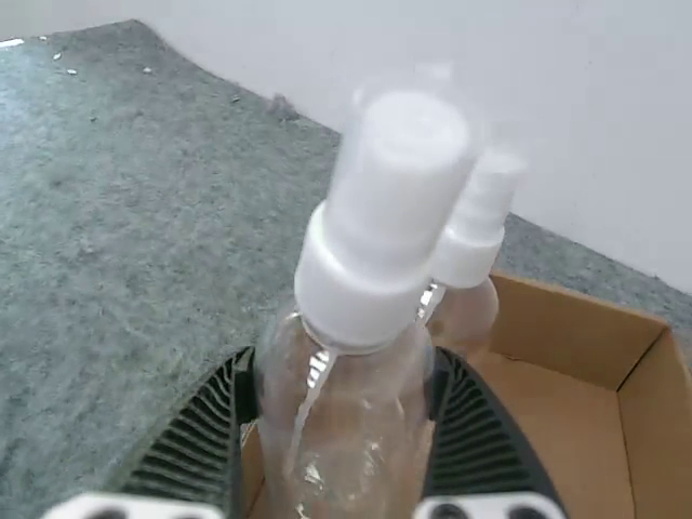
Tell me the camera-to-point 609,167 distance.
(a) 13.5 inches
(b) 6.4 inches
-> (a) 13.5 inches
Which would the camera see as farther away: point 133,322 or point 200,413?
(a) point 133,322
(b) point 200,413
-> (a) point 133,322
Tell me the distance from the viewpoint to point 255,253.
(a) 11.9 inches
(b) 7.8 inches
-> (a) 11.9 inches
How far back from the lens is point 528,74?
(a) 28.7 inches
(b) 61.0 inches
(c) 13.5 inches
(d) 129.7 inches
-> (c) 13.5 inches
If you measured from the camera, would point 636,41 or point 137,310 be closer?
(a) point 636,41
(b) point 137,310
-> (b) point 137,310
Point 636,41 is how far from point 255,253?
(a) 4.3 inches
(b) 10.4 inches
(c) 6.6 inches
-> (b) 10.4 inches
